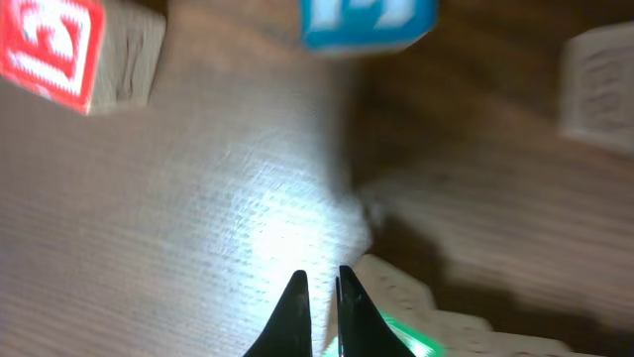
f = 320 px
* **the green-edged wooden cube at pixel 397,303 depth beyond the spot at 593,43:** 3.2 centimeters
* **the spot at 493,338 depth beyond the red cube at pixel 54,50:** 3.9 centimeters
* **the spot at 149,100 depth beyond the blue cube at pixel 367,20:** 4.7 centimeters
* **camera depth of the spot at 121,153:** 12.9 centimeters
